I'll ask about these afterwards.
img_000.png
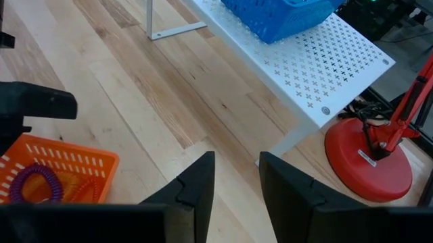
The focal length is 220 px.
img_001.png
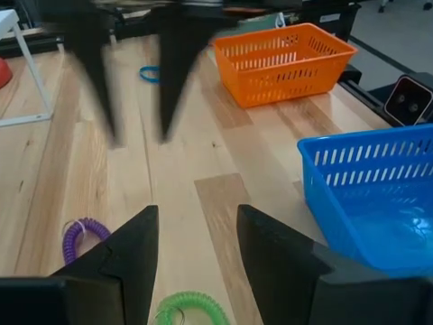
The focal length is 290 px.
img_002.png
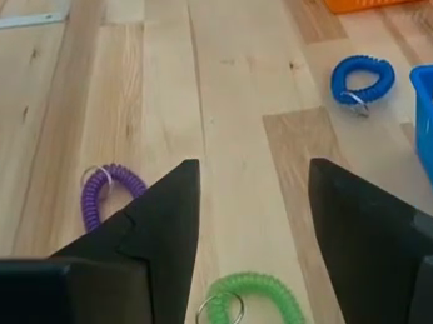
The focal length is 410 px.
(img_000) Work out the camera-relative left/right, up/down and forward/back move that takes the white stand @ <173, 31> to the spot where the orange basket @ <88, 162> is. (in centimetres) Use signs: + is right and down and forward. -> (-5.1, 22.5, -20.3)
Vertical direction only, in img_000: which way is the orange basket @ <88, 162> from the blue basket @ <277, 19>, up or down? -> down
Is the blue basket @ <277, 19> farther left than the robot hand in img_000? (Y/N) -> N.
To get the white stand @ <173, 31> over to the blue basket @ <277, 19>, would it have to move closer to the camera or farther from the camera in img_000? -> closer
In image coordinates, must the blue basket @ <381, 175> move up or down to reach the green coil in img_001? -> down
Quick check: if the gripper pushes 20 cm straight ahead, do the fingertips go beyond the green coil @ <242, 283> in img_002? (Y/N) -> Y.
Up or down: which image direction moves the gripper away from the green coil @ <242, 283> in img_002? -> up
